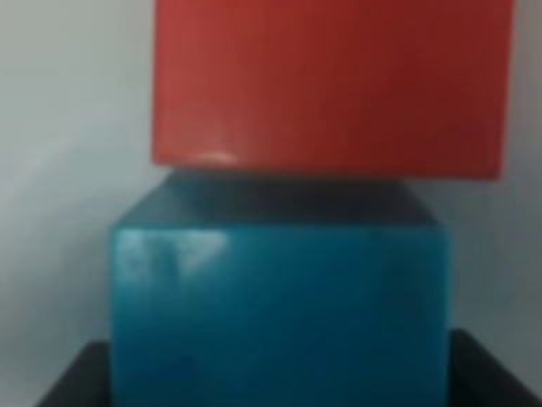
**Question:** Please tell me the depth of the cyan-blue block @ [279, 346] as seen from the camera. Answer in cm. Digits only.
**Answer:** 10.5

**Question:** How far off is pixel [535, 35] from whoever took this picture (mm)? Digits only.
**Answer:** 134

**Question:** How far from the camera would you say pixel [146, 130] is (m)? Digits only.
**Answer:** 0.137

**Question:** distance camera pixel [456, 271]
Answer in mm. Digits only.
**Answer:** 139

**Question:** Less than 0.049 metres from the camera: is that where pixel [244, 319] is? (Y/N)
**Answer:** N

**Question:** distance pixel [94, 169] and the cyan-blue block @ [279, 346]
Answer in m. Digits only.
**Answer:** 0.050

